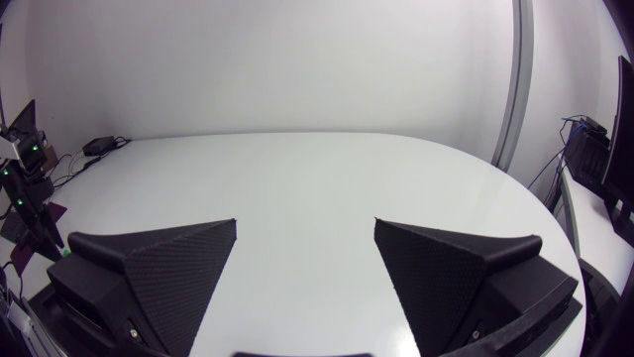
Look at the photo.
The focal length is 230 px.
(1) the depth at pixel 421,268?
(a) 3 centimetres
(b) 1 centimetre
(c) 2 centimetres
(d) 7 centimetres
Solution: d
(2) Let me know the depth of pixel 345,230.
(a) 38 centimetres
(b) 68 centimetres
Solution: a
(3) Is the gap between the camera and pixel 349,251 smaller than 73 centimetres?
(a) Yes
(b) No
Solution: a
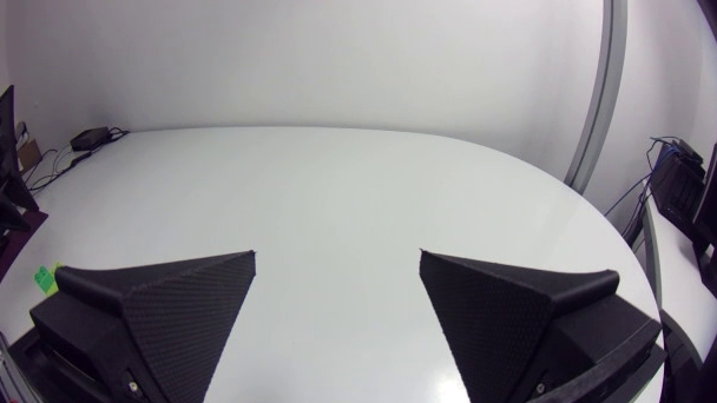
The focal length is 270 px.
(4) the depth at pixel 206,132?
(a) 71 centimetres
(b) 489 centimetres
(c) 257 centimetres
(d) 135 centimetres
Solution: a
(5) Let me know the depth of pixel 241,138.
(a) 15 centimetres
(b) 31 centimetres
(c) 67 centimetres
(d) 142 centimetres
Solution: c
(6) Is the gap between the camera and pixel 440,237 smaller than 58 centimetres?
(a) Yes
(b) No
Solution: a
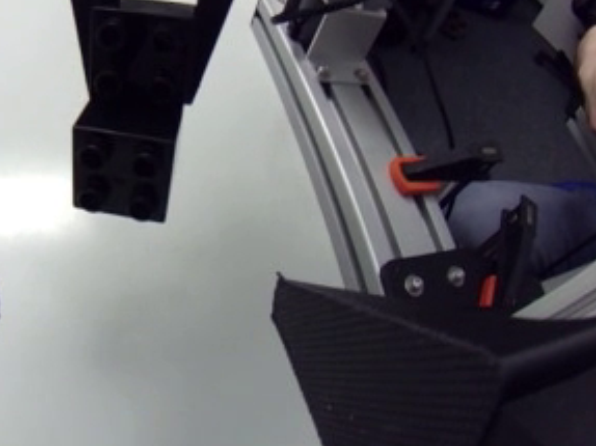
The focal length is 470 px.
(7) the depth at pixel 343,326?
(a) 13 centimetres
(b) 8 centimetres
Solution: b
(8) Let me know the depth of pixel 90,202.
(a) 7 centimetres
(b) 14 centimetres
Solution: b
(9) Is the gap between the camera and pixel 175,75 smaller than 30 centimetres?
(a) No
(b) Yes
Solution: b
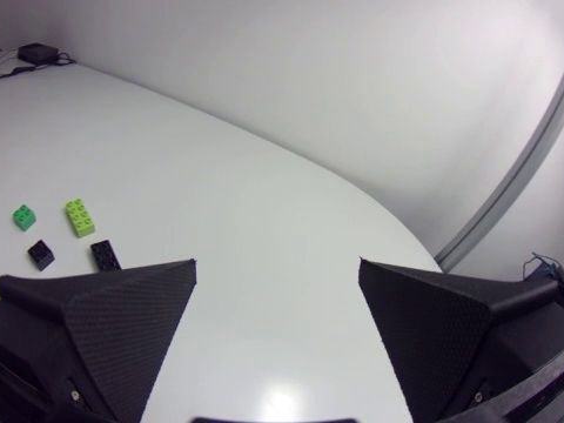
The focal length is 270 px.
(10) the depth at pixel 350,208?
(a) 123 centimetres
(b) 71 centimetres
(c) 40 centimetres
Solution: b
(11) Let me know the depth of pixel 440,152.
(a) 290 centimetres
(b) 73 centimetres
(c) 146 centimetres
Solution: b
(12) Is the gap between the camera and pixel 277,94 smaller than 170 centimetres?
(a) Yes
(b) No
Solution: a
